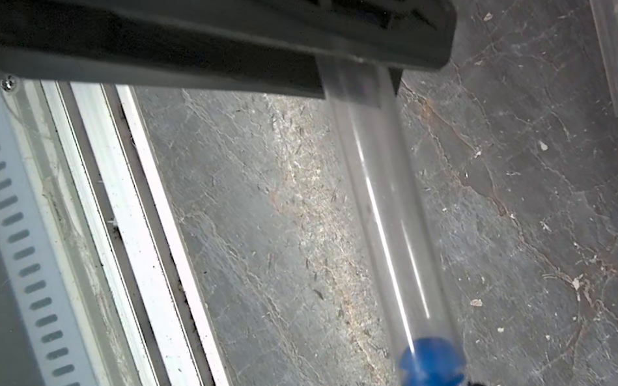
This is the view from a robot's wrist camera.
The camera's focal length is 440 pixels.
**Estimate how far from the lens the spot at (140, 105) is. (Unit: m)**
0.300 metres from the camera.

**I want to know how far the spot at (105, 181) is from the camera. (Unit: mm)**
Roughly 316 millimetres.

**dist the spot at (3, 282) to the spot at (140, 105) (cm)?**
They're about 15.1 centimetres apart.

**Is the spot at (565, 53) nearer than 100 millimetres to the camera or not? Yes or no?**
No

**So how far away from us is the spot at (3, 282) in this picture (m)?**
It's about 0.351 metres away.

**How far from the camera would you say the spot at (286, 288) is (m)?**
0.273 metres, roughly.

